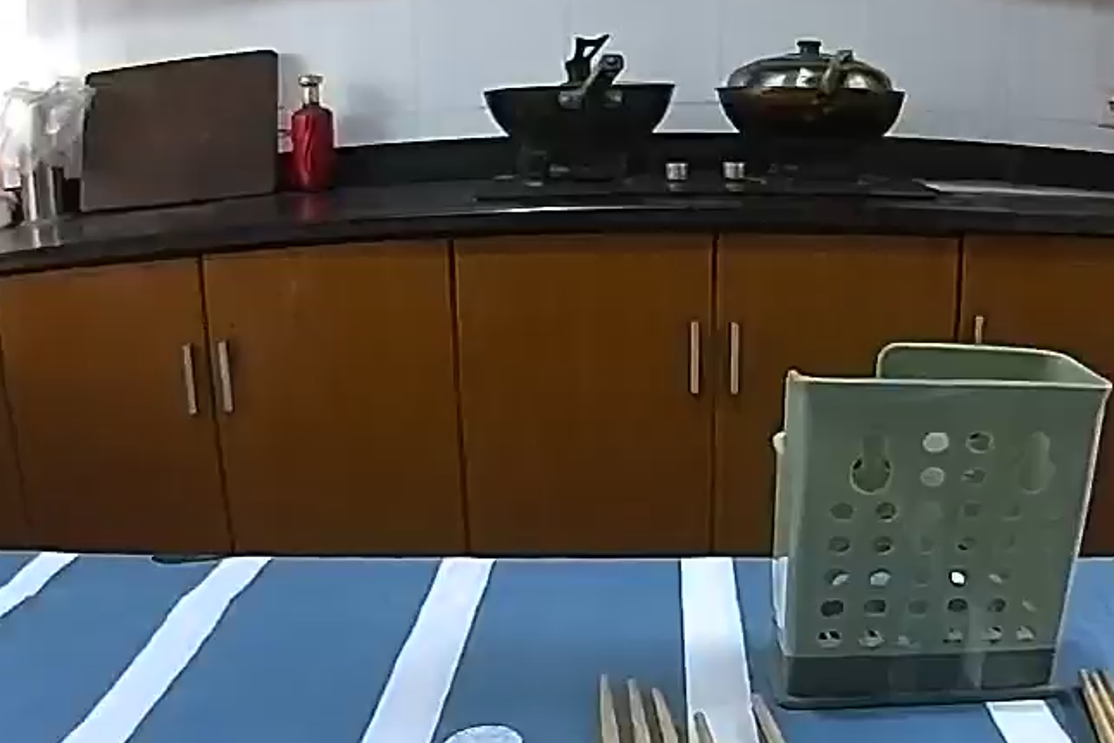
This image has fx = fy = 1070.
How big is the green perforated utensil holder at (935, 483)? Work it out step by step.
Real size ≈ 15.5 cm
Edge pixels: (939, 700), (944, 345)
Size in the image = sqrt((944 - 939)^2 + (700 - 345)^2) = 355 px
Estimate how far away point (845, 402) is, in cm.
38.9
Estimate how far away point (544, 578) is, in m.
0.566
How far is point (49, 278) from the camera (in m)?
1.461
